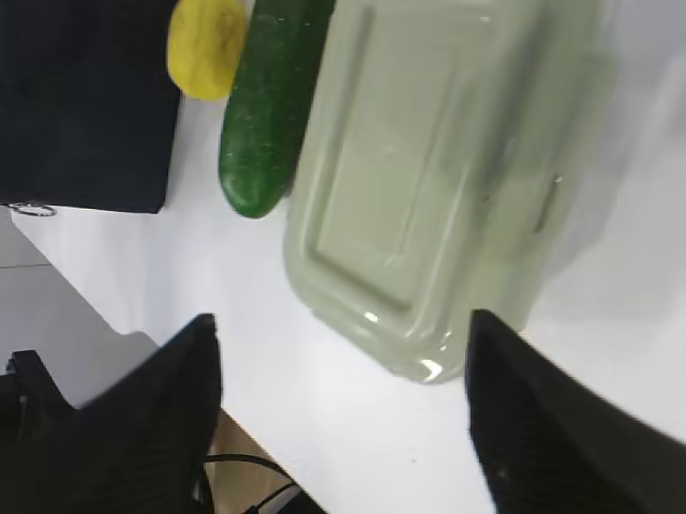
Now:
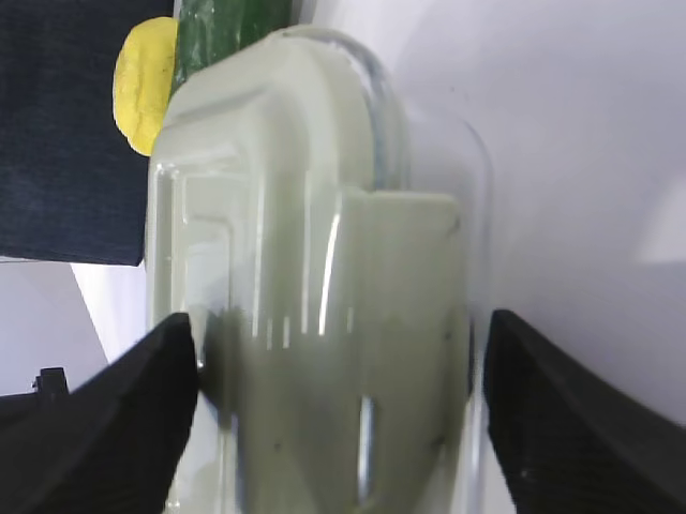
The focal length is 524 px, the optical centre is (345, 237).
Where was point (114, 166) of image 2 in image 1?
[148, 117]
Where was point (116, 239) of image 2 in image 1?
[145, 185]
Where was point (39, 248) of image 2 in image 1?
[80, 191]
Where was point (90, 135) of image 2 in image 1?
[131, 88]
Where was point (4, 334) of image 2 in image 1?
out of view
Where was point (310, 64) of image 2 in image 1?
out of view
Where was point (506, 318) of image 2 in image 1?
on the gripper
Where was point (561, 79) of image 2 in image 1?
out of view
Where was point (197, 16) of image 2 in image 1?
out of view
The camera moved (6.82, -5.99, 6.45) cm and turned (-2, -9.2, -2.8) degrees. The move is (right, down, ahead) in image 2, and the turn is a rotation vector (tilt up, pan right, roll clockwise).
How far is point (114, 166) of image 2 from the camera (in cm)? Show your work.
In image 1: (148, 117)
Lens distortion: small
With the camera's turn undone = (148, 117) rotated by (2, 9.2, 2.8) degrees = (244, 96)
Parallax in x = 244 - 114 = 130 px
Pixels from centre = 244 - 345 = -101 px
Depth = (focal length * move right - pixels from centre * move ahead) / parallax = (524 * 6.82 - (-101) * 6.45) / 130 = (3573.68 - (-651.45)) / 130 = 4225.13 / 130 = 32.5 cm
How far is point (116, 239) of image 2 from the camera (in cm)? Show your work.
In image 1: (145, 185)
Lens distortion: small
With the camera's turn undone = (145, 185) rotated by (2, 9.2, 2.8) degrees = (239, 162)
Parallax in x = 239 - 116 = 123 px
Pixels from centre = 239 - 345 = -106 px
Depth = (focal length * move right - pixels from centre * move ahead) / parallax = (524 * 6.82 - (-106) * 6.45) / 123 = (3573.68 - (-683.7)) / 123 = 4257.38 / 123 = 34.6 cm
